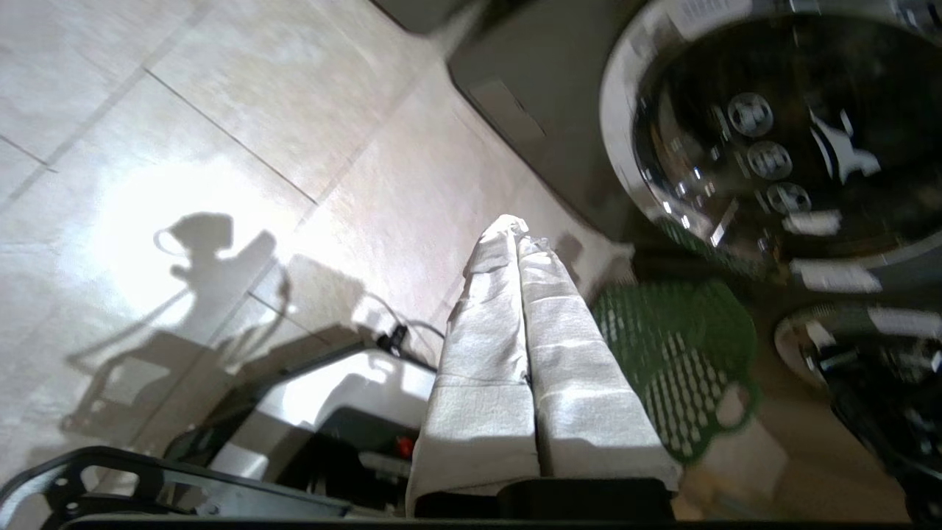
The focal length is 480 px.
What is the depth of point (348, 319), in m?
0.956
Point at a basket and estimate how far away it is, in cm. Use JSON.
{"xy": [677, 368], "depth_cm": 124.4}
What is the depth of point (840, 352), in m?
1.044
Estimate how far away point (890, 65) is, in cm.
54.2
